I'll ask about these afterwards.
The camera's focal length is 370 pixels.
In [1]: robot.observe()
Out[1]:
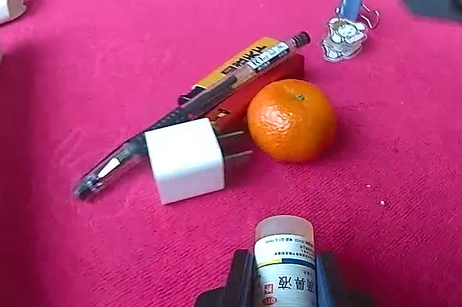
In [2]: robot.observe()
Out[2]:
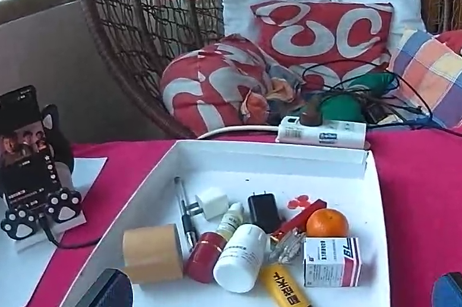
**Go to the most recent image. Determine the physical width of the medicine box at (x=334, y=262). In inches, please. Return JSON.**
{"result_in": 2.0}

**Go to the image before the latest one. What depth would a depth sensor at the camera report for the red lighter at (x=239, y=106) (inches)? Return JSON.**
{"result_in": 7.0}

